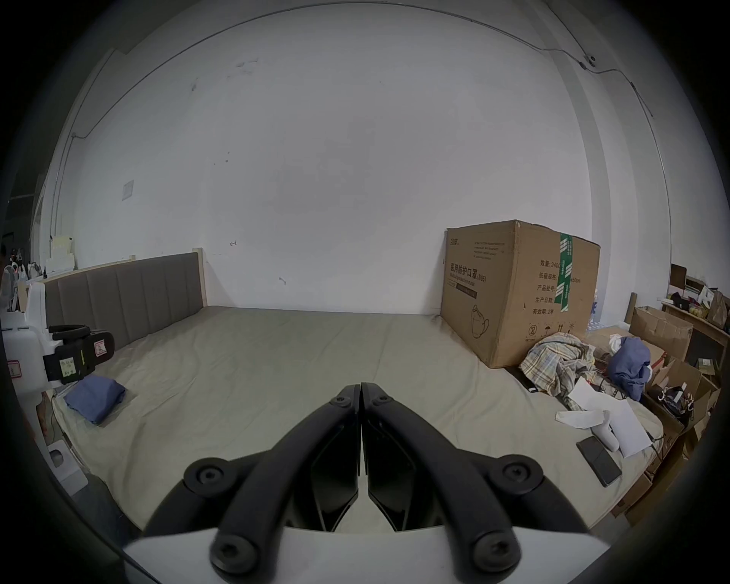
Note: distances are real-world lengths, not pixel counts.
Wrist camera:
Next, the distance between the point at (353, 165) and the point at (228, 329). Roughly is fine. Reply in plain English. Estimated: 103 cm.
Range to the point at (228, 329)? Roughly is fine. Reply in plain English. Looks like 86 cm.
From the camera's point of view, which is nearer: the point at (530, 388) or the point at (356, 178)? Reply in plain English. The point at (530, 388) is closer.
How far away does the point at (359, 224) sit from the point where this was shot? Roughly is fine. Reply in plain English. 111 cm or so.
the depth at the point at (353, 165)? Roughly is fine. Reply in plain English. Somewhere near 103 cm.
Compute the depth of the point at (321, 313) in camera coordinates. Roughly is fine. Reply in plain English. Estimated at 114 cm.
Range to the point at (291, 292)? Roughly is fine. Reply in plain English. Estimated at 119 cm.
How far is the point at (359, 224) located from the point at (530, 388)? Roughly is fine. Reply in plain English. roughly 105 cm
